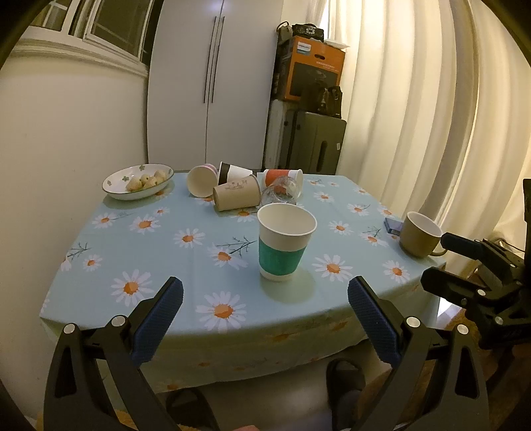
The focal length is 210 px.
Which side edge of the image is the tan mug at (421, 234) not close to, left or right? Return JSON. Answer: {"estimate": "left"}
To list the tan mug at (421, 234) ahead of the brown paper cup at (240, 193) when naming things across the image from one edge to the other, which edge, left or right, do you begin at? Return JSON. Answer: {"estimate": "right"}
